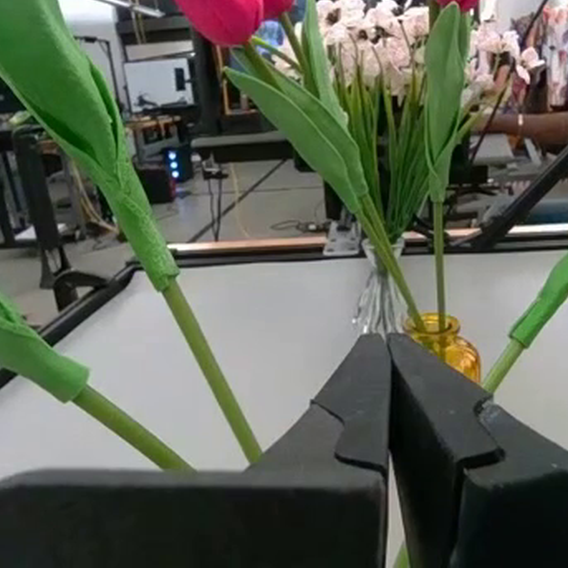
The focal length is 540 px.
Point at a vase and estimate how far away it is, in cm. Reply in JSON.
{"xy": [451, 346], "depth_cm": 34.0}
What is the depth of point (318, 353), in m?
0.518
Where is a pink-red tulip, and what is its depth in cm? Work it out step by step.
Location: (222, 22)
Endpoints: (181, 9), (262, 9)
Size in pixels = 262 - 181 = 81 px
Physical size ≈ 3.4 cm
Depth = focal length * physical size / size in pixels = 540 * 3.4 / 81 = 22.7 cm
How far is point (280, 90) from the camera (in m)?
0.253
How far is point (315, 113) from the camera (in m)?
0.263
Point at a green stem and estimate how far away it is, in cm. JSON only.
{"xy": [93, 403], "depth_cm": 11.7}
